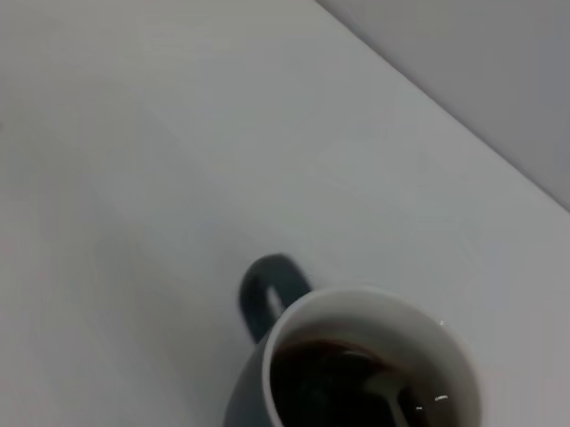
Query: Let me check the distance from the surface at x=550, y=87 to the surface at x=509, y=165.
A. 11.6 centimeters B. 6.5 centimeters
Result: B.
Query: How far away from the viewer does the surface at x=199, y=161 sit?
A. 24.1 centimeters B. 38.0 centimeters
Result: B.
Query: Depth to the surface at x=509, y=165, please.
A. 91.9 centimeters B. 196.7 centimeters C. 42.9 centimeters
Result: C.
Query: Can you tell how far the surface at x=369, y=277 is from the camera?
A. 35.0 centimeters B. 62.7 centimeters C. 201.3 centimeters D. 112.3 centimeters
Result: A.
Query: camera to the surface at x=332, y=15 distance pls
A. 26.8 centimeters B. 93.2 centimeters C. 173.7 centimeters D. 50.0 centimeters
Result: D.
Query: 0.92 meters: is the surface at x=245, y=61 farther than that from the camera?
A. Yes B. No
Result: B.
